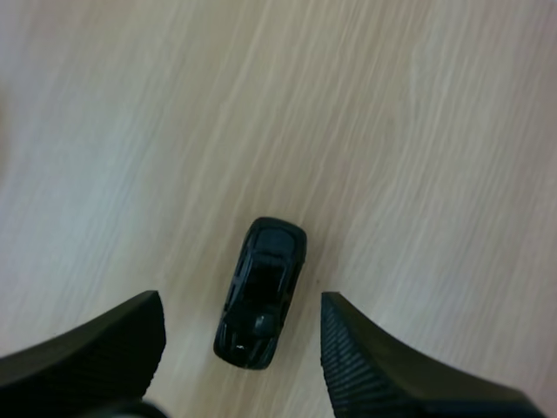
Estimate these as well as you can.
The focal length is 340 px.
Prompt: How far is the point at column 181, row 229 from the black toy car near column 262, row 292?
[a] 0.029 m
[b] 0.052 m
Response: b

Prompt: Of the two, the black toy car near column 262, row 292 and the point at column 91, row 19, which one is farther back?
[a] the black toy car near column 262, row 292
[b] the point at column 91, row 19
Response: b

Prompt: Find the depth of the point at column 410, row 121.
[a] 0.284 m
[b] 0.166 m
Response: b

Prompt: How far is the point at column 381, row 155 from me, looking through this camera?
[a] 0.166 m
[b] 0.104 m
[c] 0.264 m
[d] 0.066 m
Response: a

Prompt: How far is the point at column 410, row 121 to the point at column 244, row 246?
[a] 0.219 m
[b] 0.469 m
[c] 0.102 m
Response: c

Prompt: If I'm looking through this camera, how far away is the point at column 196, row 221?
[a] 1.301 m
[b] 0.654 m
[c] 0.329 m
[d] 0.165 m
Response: d

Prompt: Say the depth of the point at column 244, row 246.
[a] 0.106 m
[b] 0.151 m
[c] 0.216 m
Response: b

